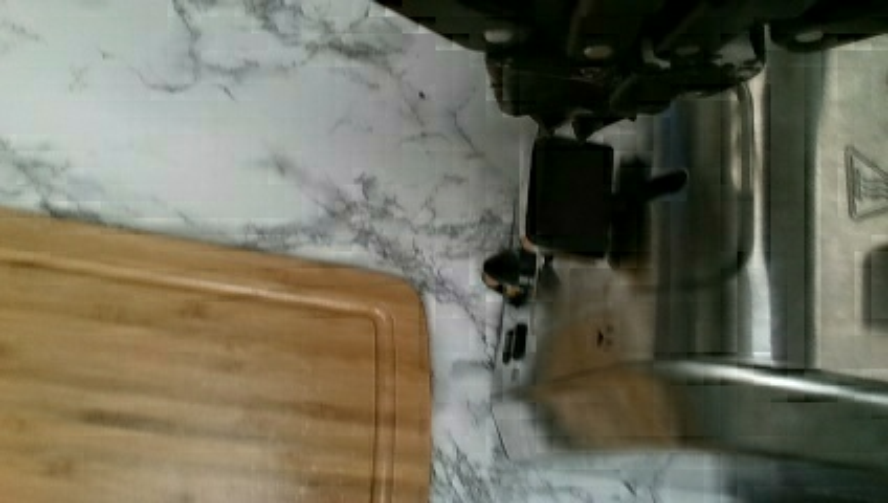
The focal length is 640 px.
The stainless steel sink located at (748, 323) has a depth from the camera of 17 cm.
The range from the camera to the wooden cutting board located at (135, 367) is 28 cm.
